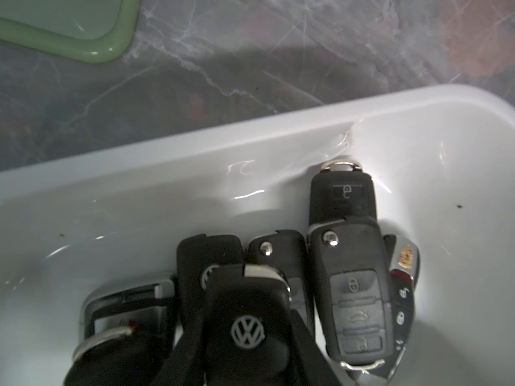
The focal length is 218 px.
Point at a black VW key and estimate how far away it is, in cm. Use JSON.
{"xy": [246, 324], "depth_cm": 7.1}
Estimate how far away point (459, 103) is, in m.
0.073
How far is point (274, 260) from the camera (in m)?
0.103
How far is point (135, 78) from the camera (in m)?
0.118
